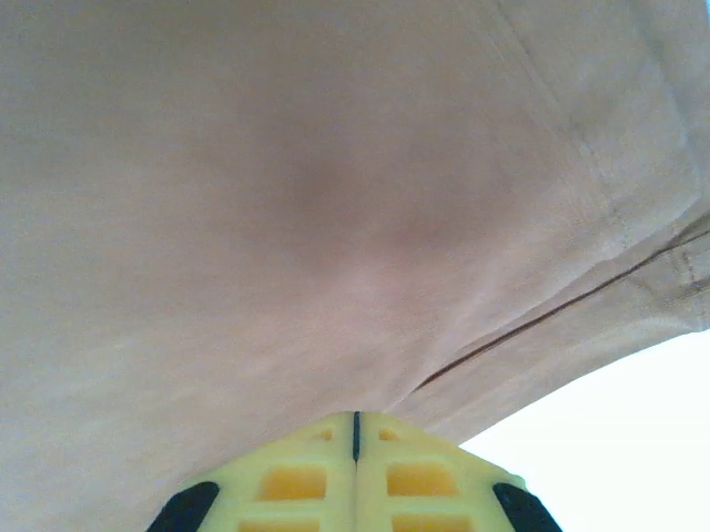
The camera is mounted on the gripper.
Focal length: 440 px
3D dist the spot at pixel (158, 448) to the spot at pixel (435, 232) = 4 inches
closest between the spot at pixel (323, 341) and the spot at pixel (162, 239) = the spot at pixel (162, 239)
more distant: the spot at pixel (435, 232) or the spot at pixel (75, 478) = the spot at pixel (75, 478)
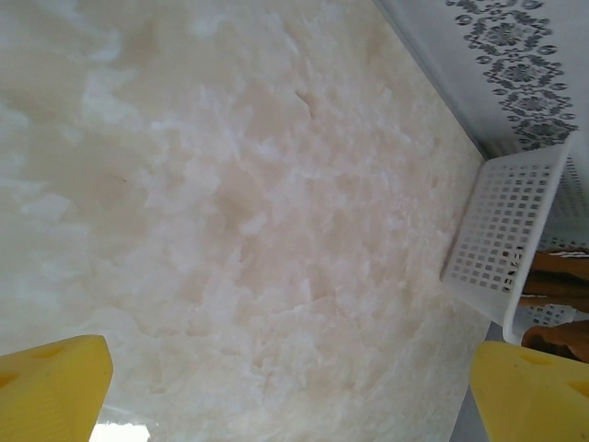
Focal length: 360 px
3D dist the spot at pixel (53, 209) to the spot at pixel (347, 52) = 10 inches
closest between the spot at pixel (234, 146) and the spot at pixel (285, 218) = the spot at pixel (234, 146)
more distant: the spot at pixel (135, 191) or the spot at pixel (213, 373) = the spot at pixel (213, 373)
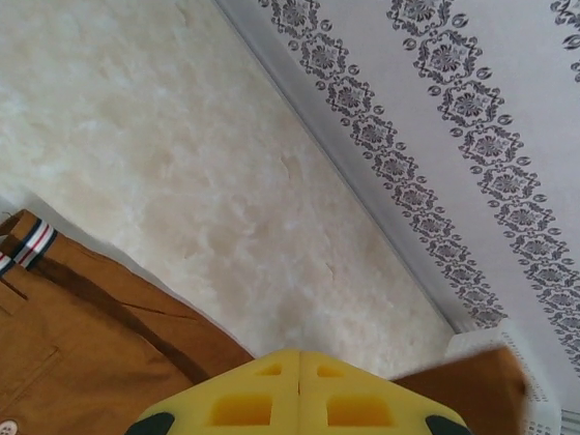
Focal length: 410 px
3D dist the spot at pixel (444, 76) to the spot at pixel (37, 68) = 16 inches
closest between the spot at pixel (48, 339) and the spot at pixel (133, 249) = the spot at pixel (48, 339)
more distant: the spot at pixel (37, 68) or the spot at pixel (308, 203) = the spot at pixel (308, 203)
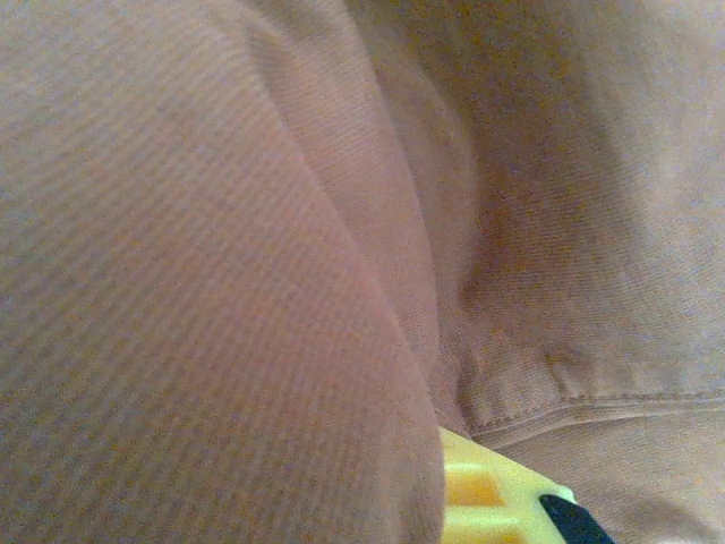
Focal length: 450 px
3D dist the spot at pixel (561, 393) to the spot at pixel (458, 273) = 2 inches
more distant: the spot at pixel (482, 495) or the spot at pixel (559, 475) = the spot at pixel (559, 475)
